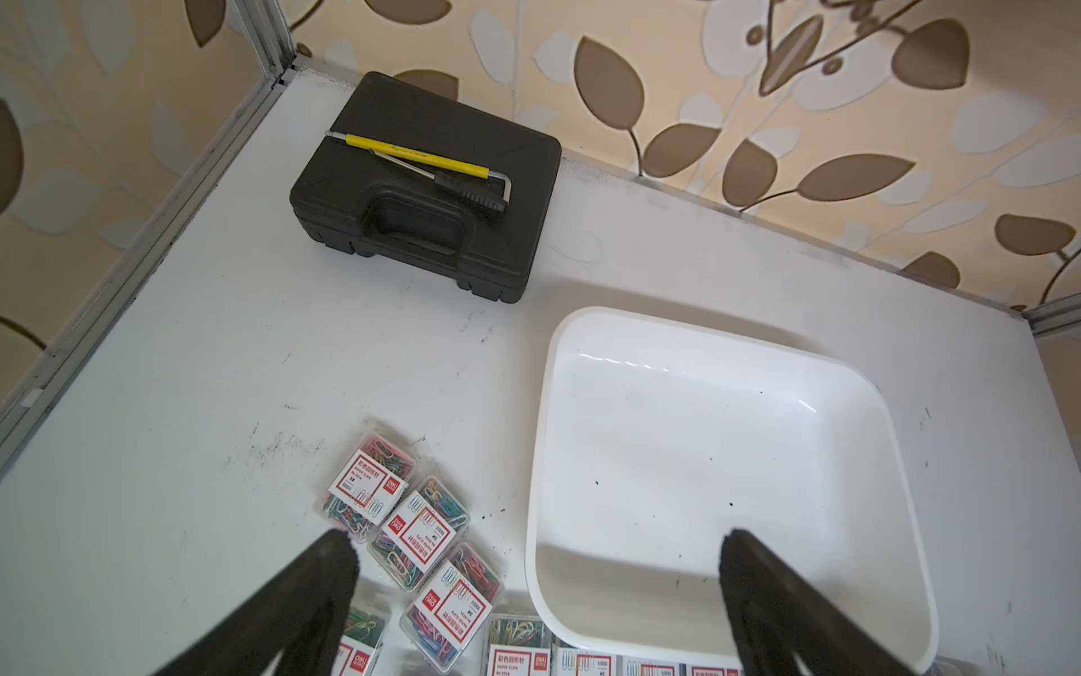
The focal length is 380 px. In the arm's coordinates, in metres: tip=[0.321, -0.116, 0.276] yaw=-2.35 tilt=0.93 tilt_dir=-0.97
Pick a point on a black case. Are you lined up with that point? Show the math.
Black case: at (366, 207)
Going straight down, the gripper lands at: (467, 531)
Error right in the image ≈ -0.117 m
Error up in the image ≈ 0.258 m
Image right, in the arm's axes = (cos(yaw), sin(yaw)) = (cos(-2.35), sin(-2.35)) = (-0.703, -0.711)
Image up, in the arm's axes = (-sin(yaw), cos(yaw)) = (0.711, -0.703)
Move = error right · image right + error up · image up = -0.117 · (-0.703, -0.711) + 0.258 · (0.711, -0.703) = (0.266, -0.098) m
Target = tip + move = (0.321, -0.116) + (0.266, -0.098) = (0.587, -0.214) m
Distance to move = √(0.266² + (-0.098)²) = 0.283 m
Lined up (within 0.02 m)? 0.283 ≥ 0.02, so no
